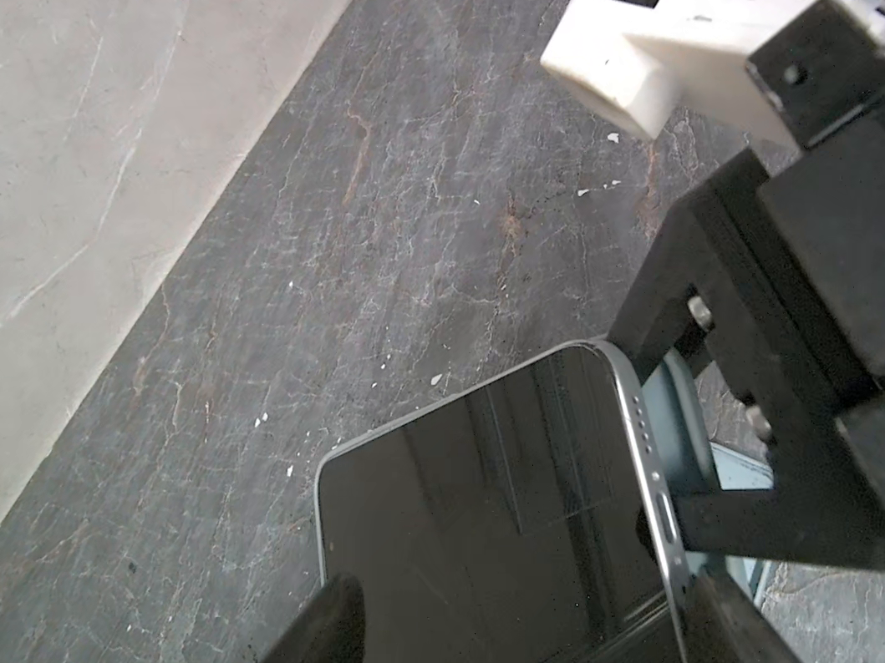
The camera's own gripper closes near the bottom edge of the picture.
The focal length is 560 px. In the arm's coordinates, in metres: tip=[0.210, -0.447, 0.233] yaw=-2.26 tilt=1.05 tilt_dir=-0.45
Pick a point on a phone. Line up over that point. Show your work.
Phone: at (494, 516)
Spot straight below the gripper: (567, 621)
Error right in the image ≈ -0.018 m
Error up in the image ≈ 0.020 m
Image right, in the arm's axes = (cos(yaw), sin(yaw)) = (cos(-2.26), sin(-2.26)) = (-0.636, -0.772)
Image up, in the arm's axes = (-sin(yaw), cos(yaw)) = (0.772, -0.636)
Move = error right · image right + error up · image up = -0.018 · (-0.636, -0.772) + 0.020 · (0.772, -0.636) = (0.027, 0.001) m
Target = tip + move = (0.210, -0.447) + (0.027, 0.001) = (0.237, -0.446) m
Distance to move = √(0.027² + 0.001²) = 0.027 m
Lined up already (within 0.02 m)? 0.027 ≥ 0.02, so no
